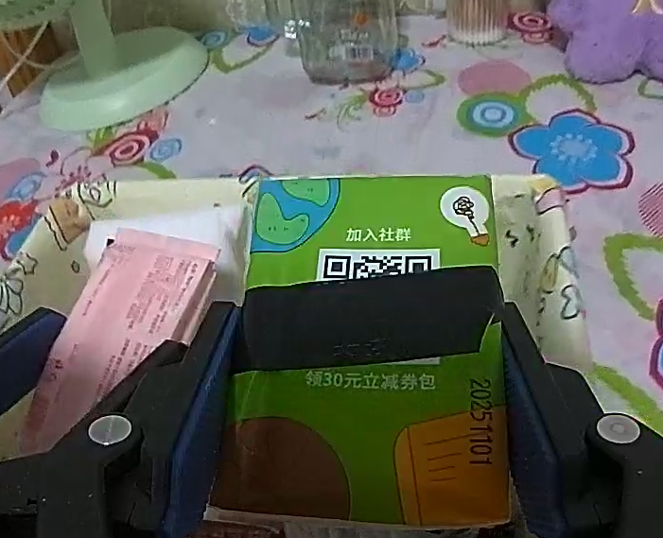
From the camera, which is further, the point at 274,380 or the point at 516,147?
the point at 516,147

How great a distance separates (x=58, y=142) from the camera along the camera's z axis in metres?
0.45

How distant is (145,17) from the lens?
569 mm

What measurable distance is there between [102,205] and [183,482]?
167 millimetres

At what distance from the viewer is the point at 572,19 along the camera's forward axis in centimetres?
38.4

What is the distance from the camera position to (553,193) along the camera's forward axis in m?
0.18

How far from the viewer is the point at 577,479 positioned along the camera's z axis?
7.2 centimetres

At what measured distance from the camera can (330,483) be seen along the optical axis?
0.307 feet

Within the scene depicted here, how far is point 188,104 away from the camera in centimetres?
46.2

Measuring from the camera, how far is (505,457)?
0.09 meters

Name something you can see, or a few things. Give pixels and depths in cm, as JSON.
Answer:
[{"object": "green tissue pack", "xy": [366, 355], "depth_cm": 10.2}]

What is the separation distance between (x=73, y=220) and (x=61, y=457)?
0.16 m

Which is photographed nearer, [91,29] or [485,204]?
[485,204]

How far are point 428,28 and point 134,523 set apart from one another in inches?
20.08

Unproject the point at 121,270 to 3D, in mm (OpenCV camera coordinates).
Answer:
(-62, 2, 166)

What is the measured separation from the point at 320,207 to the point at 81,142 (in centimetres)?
39.5

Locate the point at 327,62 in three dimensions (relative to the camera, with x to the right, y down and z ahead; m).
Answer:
(-0.004, -0.157, 0.428)
